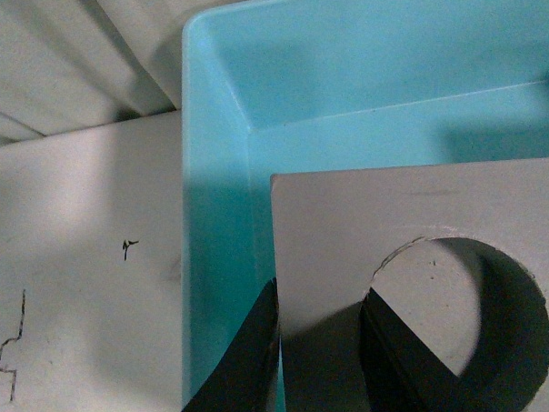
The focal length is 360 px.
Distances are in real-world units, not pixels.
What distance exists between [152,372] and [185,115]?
6.46 inches

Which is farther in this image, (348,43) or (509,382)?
(348,43)

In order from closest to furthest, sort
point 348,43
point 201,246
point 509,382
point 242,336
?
point 242,336, point 509,382, point 201,246, point 348,43

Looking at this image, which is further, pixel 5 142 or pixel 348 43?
pixel 5 142

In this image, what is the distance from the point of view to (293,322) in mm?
89

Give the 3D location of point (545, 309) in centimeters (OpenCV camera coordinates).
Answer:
(7.1, 2.7, 9.4)

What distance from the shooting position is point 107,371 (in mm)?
234

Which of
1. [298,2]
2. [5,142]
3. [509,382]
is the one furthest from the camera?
[5,142]

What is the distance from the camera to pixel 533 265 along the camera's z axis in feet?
0.307

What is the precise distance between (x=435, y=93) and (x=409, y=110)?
0.022 m

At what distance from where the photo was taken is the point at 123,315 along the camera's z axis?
247 millimetres

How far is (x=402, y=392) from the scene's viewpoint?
0.068 meters

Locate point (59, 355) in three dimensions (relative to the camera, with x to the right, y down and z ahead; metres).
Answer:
(-0.145, 0.101, 0.243)

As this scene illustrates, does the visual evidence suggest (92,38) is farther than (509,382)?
Yes

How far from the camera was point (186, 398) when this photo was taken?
0.401 feet

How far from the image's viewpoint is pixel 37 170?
309mm

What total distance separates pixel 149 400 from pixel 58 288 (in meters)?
0.107

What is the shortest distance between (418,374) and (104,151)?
30.3 cm

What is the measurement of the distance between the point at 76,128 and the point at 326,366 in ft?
1.023

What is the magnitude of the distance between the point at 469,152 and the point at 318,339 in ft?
0.718

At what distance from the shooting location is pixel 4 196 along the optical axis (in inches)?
11.91

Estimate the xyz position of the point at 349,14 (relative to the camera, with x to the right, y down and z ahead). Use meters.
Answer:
(0.042, -0.106, 0.200)

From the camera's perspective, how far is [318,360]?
0.290 ft
